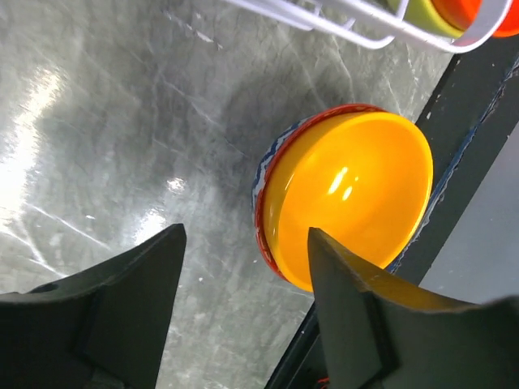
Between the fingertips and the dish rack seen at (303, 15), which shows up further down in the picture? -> The fingertips are further down in the picture.
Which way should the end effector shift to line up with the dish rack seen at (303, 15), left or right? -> To center on the dish rack seen at (303, 15), the arm must translate right.
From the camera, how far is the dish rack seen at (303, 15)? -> From the lens, the dish rack seen at (303, 15) is about 0.119 m away.
